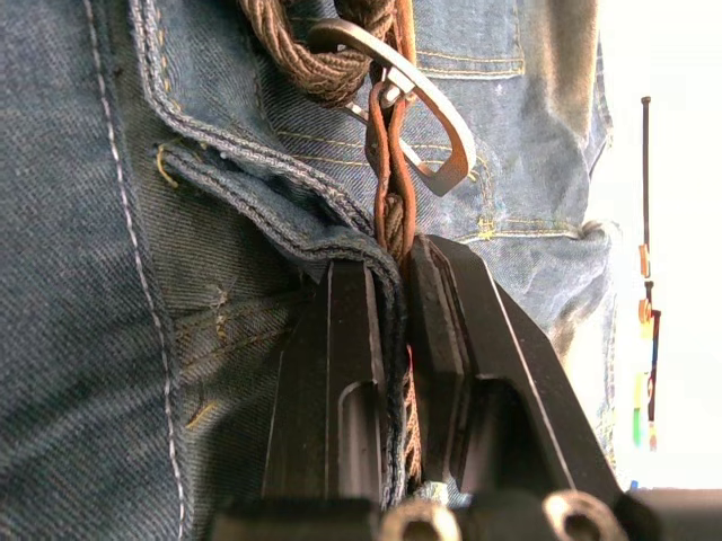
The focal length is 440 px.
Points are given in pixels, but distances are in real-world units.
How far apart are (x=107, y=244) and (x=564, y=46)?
0.280 metres

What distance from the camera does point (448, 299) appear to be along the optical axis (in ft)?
0.234

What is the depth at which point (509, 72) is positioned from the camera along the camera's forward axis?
0.753 feet

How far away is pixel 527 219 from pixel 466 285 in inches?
7.17

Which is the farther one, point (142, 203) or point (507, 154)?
point (507, 154)

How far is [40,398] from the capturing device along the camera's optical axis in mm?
71

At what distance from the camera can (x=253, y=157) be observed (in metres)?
0.082

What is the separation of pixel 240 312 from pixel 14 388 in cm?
4.1

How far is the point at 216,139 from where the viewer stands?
0.269ft

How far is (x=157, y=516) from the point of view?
0.080m

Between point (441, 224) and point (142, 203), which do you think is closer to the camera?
point (142, 203)

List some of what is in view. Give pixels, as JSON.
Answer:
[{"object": "buckle", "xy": [423, 108]}]

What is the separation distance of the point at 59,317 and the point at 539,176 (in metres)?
0.245

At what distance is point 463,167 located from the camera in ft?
0.307

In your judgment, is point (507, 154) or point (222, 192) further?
point (507, 154)

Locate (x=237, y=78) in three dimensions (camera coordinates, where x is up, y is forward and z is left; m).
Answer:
(0.040, 0.095, 0.028)

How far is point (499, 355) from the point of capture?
62mm

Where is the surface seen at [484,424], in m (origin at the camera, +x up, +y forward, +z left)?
(-0.023, 0.062, -0.017)
